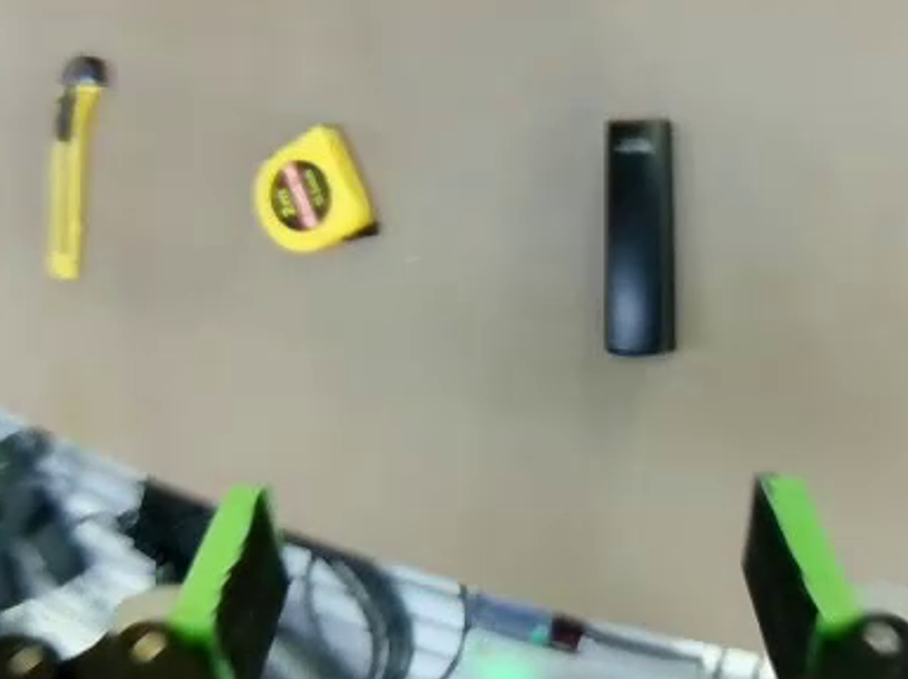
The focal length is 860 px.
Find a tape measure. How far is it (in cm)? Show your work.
Location: (310, 189)
Opposite edges: (288, 145), (329, 246)
Size in the image = √((329 - 288)² + (246 - 145)²) = 109 px
Physical size ≈ 5.9 cm
Distance from the camera = focal length × physical size / size in the image = 860 × 5.9 / 109 = 46.6 cm
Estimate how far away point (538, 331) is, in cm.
45.0
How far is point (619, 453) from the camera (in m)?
0.444
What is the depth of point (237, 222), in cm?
48.5
